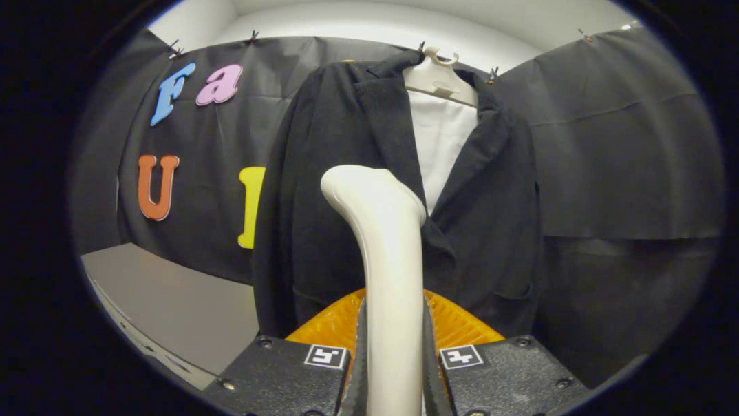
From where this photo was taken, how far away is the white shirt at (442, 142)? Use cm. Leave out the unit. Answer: 25.4
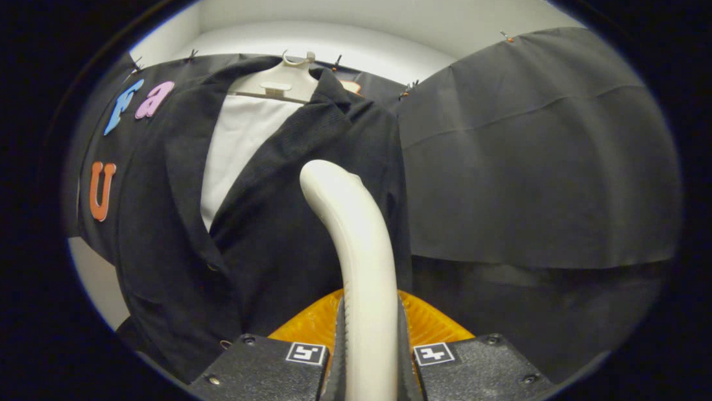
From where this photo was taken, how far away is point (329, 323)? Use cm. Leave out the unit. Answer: 9.0
